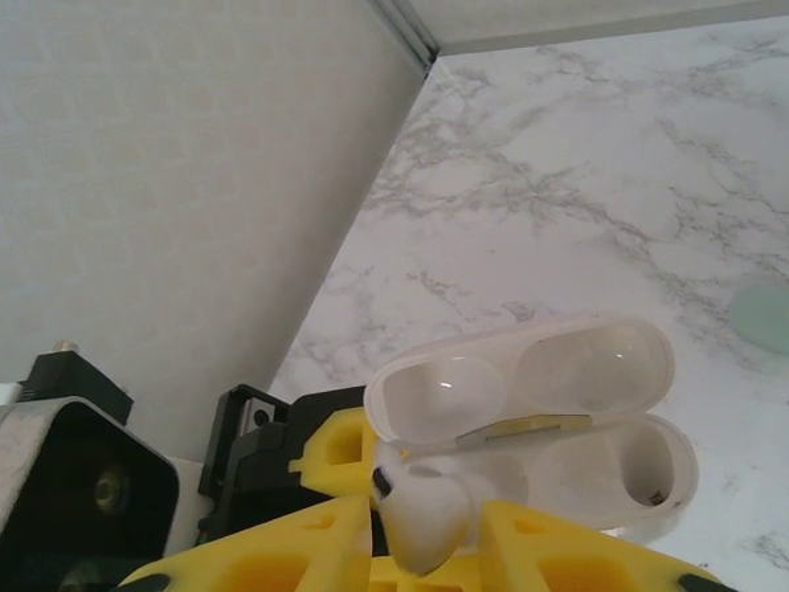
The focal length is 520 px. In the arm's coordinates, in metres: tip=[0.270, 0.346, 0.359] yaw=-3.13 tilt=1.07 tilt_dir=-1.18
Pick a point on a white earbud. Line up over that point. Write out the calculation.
White earbud: pixel (420, 503)
Where the gripper would land: (424, 520)
Gap right in the image ≈ 0.005 m
Gap up in the image ≈ 0.001 m
Image right, in the arm's axes = (cos(yaw), sin(yaw)) = (cos(-3.13), sin(-3.13)) = (-1.000, -0.012)
Image up, in the arm's axes = (-sin(yaw), cos(yaw)) = (0.012, -1.000)
Move = gap right × image right + gap up × image up = 0.005 × (-1.000, -0.012) + 0.001 × (0.012, -1.000) = (-0.005, -0.001) m
Goal = tip + move = (0.270, 0.346) + (-0.005, -0.001) = (0.265, 0.345) m
Distance to move = √((-0.005)² + (-0.001)²) = 0.005 m
Lined up before moving (within 0.02 m)? 0.005 < 0.02, so yes
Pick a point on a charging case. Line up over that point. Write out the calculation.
Charging case: pixel (568, 439)
Where the gripper would land: (424, 520)
Gap right in the image ≈ 0.022 m
Gap up in the image ≈ 0.016 m
Image right, in the arm's axes = (cos(yaw), sin(yaw)) = (cos(-3.13), sin(-3.13)) = (-1.000, -0.012)
Image up, in the arm's axes = (-sin(yaw), cos(yaw)) = (0.012, -1.000)
Move = gap right × image right + gap up × image up = 0.022 × (-1.000, -0.012) + 0.016 × (0.012, -1.000) = (-0.022, -0.016) m
Goal = tip + move = (0.270, 0.346) + (-0.022, -0.016) = (0.248, 0.330) m
Distance to move = √((-0.022)² + (-0.016)²) = 0.027 m
Lined up before moving (within 0.02 m)? 0.027 ≥ 0.02, so no
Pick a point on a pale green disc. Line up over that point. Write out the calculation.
Pale green disc: pixel (780, 318)
Where the gripper would land: (424, 520)
Gap right in the image ≈ 0.085 m
Gap up in the image ≈ 0.173 m
Image right, in the arm's axes = (cos(yaw), sin(yaw)) = (cos(-3.13), sin(-3.13)) = (-1.000, -0.012)
Image up, in the arm's axes = (-sin(yaw), cos(yaw)) = (0.012, -1.000)
Move = gap right × image right + gap up × image up = 0.085 × (-1.000, -0.012) + 0.173 × (0.012, -1.000) = (-0.083, -0.174) m
Goal = tip + move = (0.270, 0.346) + (-0.083, -0.174) = (0.187, 0.172) m
Distance to move = √((-0.083)² + (-0.174)²) = 0.193 m
Lined up before moving (within 0.02 m)? 0.193 ≥ 0.02, so no
